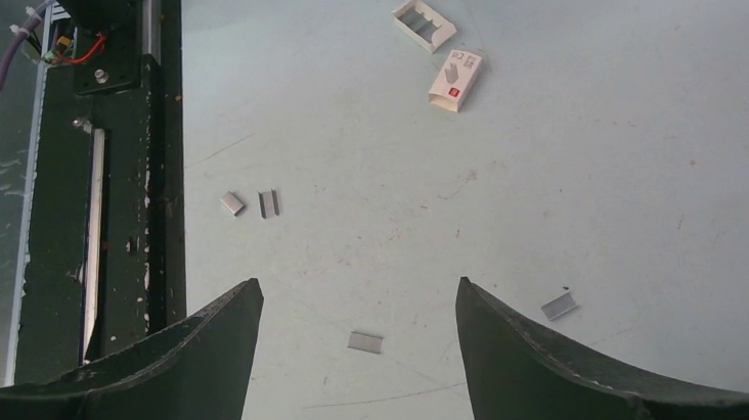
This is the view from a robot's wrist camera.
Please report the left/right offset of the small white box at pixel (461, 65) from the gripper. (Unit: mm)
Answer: right 95mm
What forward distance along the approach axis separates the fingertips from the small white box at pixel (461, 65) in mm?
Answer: 303mm
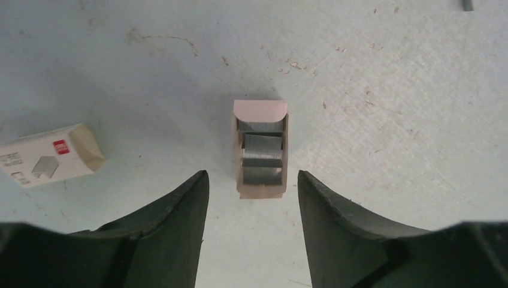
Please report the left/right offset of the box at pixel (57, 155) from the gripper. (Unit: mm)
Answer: left 119mm
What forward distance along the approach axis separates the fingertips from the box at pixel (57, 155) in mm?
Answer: 13mm
